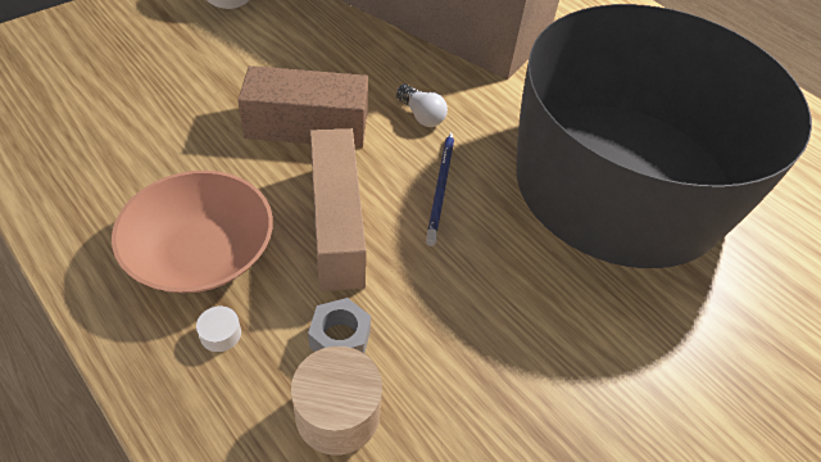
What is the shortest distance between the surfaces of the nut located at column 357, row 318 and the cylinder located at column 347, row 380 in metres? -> 0.006
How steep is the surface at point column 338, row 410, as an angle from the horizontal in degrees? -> 0
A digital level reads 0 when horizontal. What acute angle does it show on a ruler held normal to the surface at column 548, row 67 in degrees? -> 6
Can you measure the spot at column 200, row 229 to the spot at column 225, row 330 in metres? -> 0.102
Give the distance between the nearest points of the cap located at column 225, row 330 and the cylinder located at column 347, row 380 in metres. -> 0.061
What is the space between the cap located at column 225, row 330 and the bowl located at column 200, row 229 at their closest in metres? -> 0.012
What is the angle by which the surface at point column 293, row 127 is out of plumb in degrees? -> 0
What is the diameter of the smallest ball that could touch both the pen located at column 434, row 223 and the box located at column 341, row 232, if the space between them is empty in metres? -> 0.051
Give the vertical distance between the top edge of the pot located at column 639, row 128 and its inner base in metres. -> 0.103
